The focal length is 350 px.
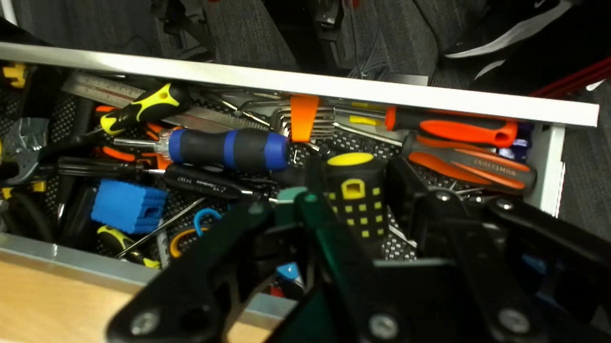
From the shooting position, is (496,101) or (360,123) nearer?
(496,101)

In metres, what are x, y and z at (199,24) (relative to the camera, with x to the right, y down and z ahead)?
(-0.396, -0.524, 1.269)

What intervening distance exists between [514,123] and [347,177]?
20.4 cm

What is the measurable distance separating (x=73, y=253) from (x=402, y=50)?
107.9 cm

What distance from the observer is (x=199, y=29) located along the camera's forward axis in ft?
1.798

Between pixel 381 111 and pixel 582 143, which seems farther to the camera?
pixel 582 143

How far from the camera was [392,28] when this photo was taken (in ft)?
3.768

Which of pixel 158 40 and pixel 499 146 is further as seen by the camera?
pixel 158 40

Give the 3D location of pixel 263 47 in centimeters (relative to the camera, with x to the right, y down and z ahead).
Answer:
(-16.0, -43.0, 124.5)

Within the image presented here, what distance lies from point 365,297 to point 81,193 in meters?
0.390

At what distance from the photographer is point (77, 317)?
260 mm

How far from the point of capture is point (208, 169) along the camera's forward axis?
0.347 m

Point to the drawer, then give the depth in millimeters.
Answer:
[286,82], 306 millimeters

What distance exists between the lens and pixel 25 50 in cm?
35.7

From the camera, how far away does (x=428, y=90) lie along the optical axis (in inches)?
11.14

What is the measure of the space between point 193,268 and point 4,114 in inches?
19.12

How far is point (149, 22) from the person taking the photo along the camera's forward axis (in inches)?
52.26

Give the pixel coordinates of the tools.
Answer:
[226, 148]

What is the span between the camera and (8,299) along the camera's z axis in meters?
0.272
